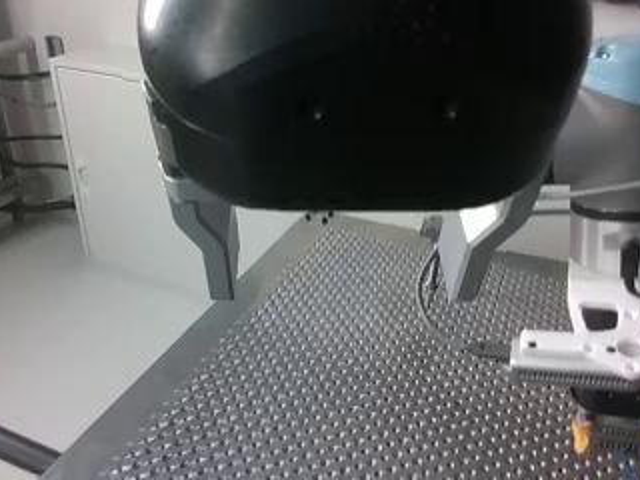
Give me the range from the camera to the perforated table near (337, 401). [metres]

Roughly 0.654 m from the viewpoint.

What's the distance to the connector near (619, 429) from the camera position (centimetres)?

Around 48.3 cm.

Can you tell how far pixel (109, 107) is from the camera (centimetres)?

174.4 cm, roughly.

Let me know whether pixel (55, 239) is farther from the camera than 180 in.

No

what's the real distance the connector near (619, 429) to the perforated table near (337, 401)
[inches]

roughly 10.9 in

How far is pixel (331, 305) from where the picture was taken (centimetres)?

It's roughly 80.8 cm from the lens.

